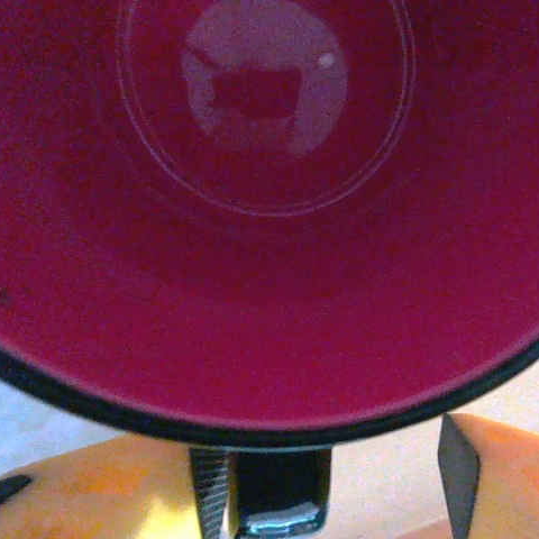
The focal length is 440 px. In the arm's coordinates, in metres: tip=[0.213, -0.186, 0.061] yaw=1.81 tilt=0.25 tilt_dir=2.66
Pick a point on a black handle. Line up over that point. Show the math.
Black handle: pixel (268, 489)
Where the gripper would land: (312, 320)
Gap right in the image ≈ -0.014 m
Gap up in the image ≈ 0.010 m, ignoring height (the point only appears below the landing spot because of the viewpoint)
Image right, in the arm's axes = (cos(yaw), sin(yaw)) = (cos(1.81), sin(1.81)) = (-0.237, 0.972)
Image up, in the arm's axes = (-sin(yaw), cos(yaw)) = (-0.972, -0.237)
Move = gap right · image right + gap up · image up = -0.014 · (-0.237, 0.972) + 0.010 · (-0.972, -0.237) = (-0.006, -0.016) m
Goal = tip + move = (0.213, -0.186) + (-0.006, -0.016) = (0.207, -0.202) m
Distance to move = √((-0.006)² + (-0.016)²) = 0.017 m
Lined up already (within 0.02 m)? 0.017 < 0.02, so yes
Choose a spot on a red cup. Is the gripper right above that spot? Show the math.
Red cup: pixel (309, 168)
Where the gripper would land: (312, 320)
Gap right in the image ≈ -0.001 m
Gap up in the image ≈ 0.047 m
Image right, in the arm's axes = (cos(yaw), sin(yaw)) = (cos(1.81), sin(1.81)) = (-0.237, 0.972)
Image up, in the arm's axes = (-sin(yaw), cos(yaw)) = (-0.972, -0.237)
Move = gap right · image right + gap up · image up = -0.001 · (-0.237, 0.972) + 0.047 · (-0.972, -0.237) = (-0.045, -0.012) m
Goal = tip + move = (0.213, -0.186) + (-0.045, -0.012) = (0.168, -0.198) m
Distance to move = √((-0.045)² + (-0.012)²) = 0.047 m
Lined up (within 0.02 m)? 0.047 ≥ 0.02, so no
